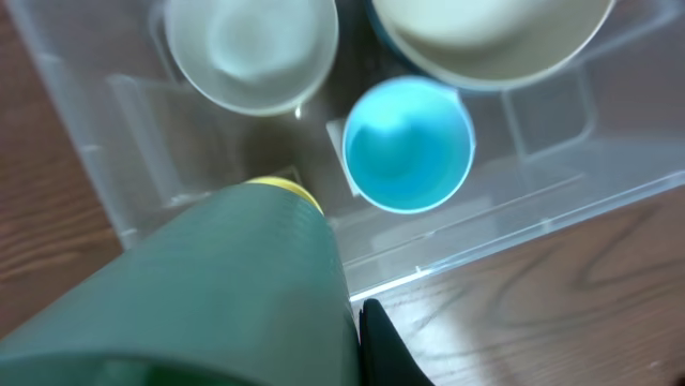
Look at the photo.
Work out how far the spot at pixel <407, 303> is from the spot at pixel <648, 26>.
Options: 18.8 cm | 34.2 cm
34.2 cm
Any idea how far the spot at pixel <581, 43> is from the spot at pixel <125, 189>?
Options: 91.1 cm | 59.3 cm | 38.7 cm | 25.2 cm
38.7 cm
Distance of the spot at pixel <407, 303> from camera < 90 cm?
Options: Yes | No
Yes
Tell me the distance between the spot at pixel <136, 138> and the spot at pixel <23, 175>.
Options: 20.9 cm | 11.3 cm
11.3 cm
